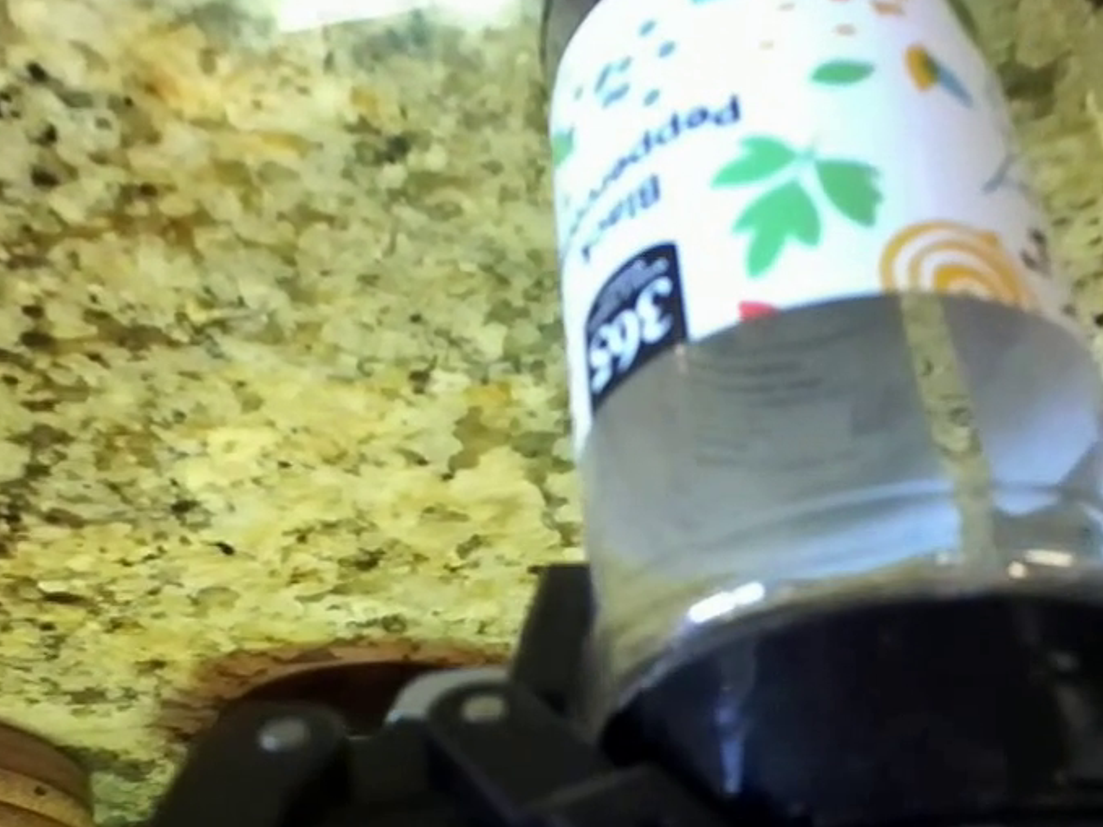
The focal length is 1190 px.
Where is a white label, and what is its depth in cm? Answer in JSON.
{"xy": [785, 158], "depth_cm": 14.3}
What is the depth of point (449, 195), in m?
0.234
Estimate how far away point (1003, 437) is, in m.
0.127
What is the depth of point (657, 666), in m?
0.122
